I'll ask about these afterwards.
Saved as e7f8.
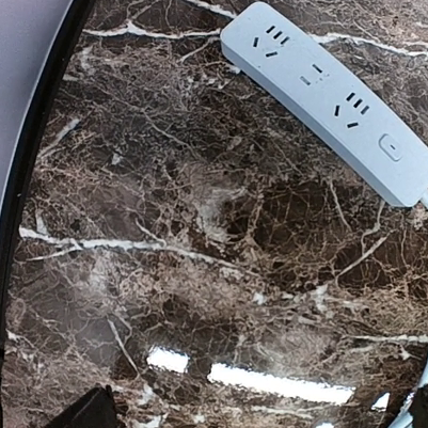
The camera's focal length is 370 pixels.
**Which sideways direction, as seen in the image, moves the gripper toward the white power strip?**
right

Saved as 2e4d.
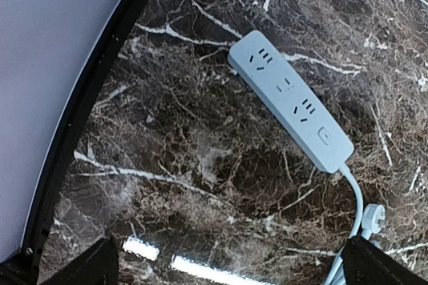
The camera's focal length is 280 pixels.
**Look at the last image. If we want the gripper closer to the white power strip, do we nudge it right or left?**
right

